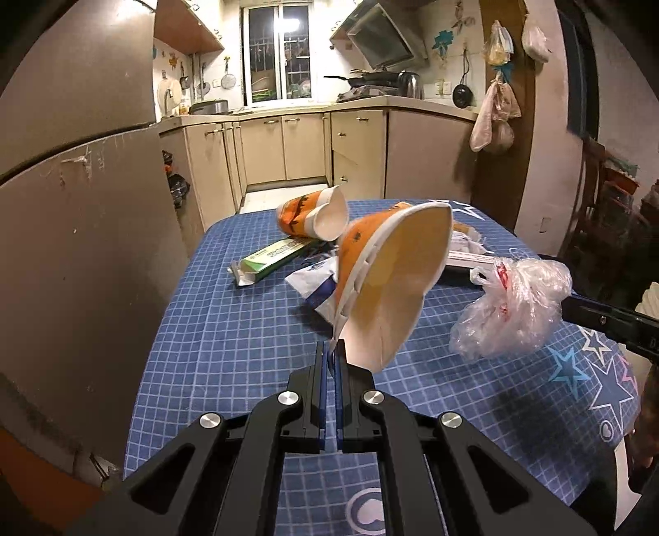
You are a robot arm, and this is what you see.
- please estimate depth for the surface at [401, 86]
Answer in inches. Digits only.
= 41
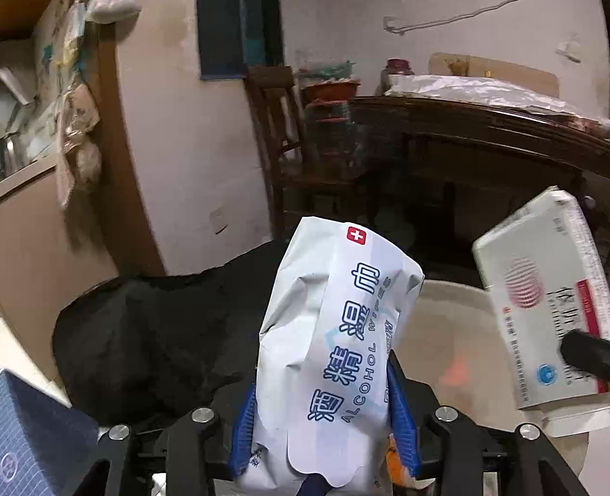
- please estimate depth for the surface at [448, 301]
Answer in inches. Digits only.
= 10
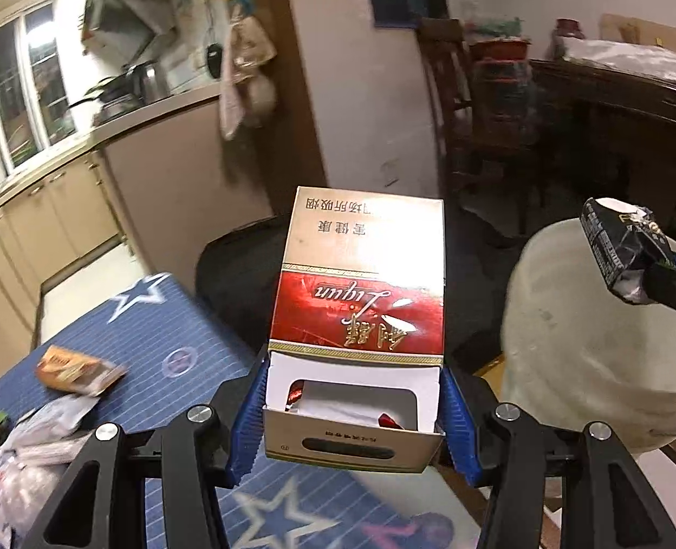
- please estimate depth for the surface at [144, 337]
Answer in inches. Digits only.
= 14
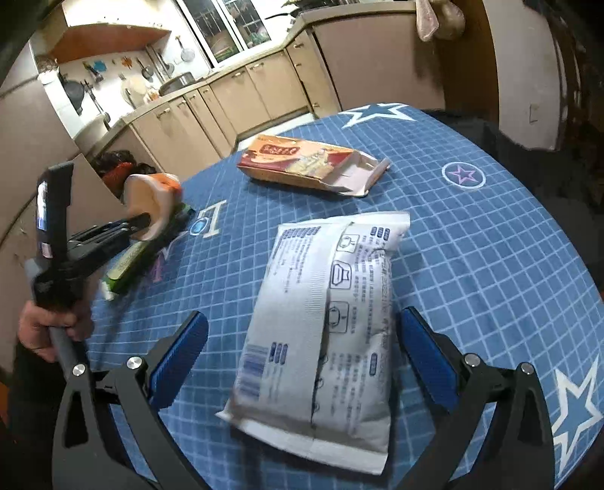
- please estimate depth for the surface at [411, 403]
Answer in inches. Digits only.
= 3
